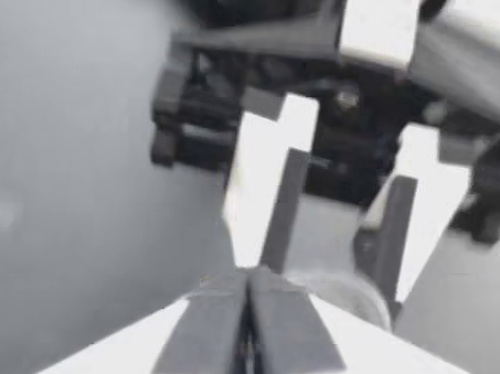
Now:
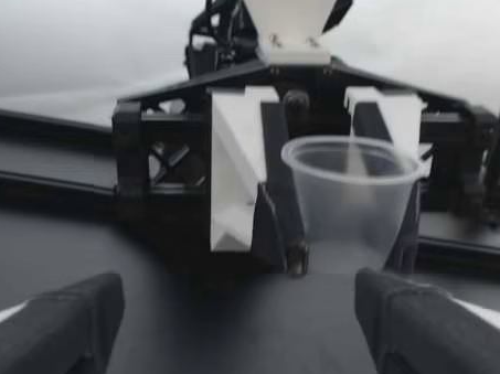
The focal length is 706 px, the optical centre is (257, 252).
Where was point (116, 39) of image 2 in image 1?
out of view
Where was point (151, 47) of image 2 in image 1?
out of view
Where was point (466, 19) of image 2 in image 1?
out of view
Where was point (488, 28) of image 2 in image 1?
out of view
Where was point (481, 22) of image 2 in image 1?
out of view
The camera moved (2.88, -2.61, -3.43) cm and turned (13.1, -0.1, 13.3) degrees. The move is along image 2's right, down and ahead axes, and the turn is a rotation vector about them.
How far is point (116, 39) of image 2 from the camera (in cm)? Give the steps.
In image 1: out of view, so can't triangulate
Estimated depth ~ 88.8 cm
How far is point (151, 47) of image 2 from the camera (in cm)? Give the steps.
In image 1: out of view, so can't triangulate
Estimated depth ~ 90.2 cm
